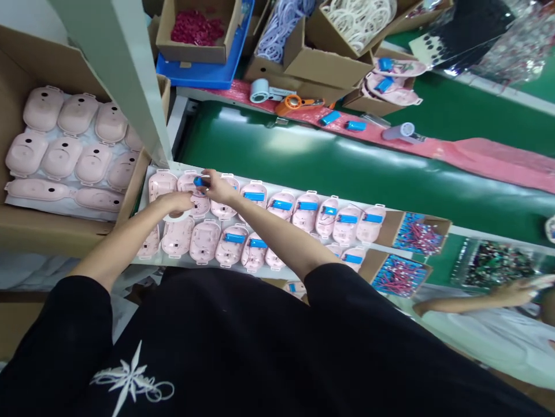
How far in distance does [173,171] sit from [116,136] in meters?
0.27

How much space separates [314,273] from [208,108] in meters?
0.74

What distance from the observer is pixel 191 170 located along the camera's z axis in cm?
52.1

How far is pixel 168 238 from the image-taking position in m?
0.52

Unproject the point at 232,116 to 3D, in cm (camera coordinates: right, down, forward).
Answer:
(-18.1, -50.9, 75.9)

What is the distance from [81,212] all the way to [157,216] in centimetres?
41.6

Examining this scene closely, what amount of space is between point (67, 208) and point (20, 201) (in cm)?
16.0

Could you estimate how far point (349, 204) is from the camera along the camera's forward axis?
0.84 metres

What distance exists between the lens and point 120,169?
484mm

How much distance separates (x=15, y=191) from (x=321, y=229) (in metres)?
1.09

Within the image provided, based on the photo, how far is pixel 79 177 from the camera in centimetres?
40.7

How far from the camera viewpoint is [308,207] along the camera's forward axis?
757 mm

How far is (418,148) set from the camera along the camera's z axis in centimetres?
100.4

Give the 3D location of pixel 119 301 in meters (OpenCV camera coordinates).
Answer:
(-0.841, 0.705, 0.768)

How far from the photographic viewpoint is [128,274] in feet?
2.64

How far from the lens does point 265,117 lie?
0.71m

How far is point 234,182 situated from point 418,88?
3.086ft

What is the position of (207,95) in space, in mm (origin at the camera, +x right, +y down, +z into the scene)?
(-218, -498, 568)
